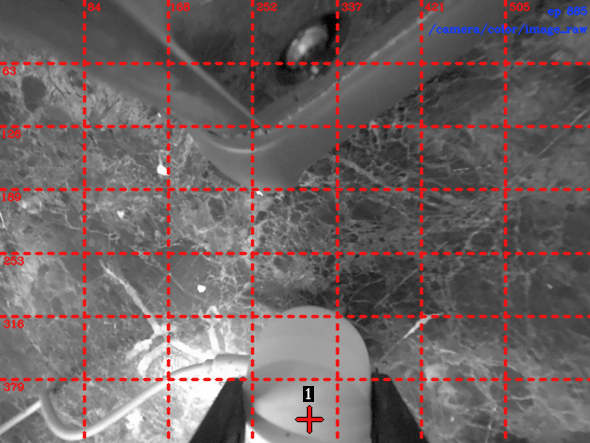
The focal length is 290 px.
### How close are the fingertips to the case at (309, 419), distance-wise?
approx. 0.014 m

